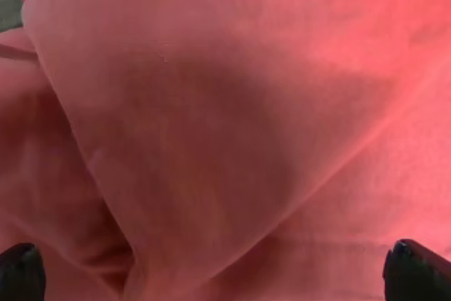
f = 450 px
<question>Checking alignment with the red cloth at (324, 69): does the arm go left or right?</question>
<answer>Right, that's it.</answer>
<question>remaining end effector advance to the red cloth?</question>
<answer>2.8 inches from the fingertips.</answer>
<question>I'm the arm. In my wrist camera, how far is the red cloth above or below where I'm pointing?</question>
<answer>About 0.7 inches up.</answer>
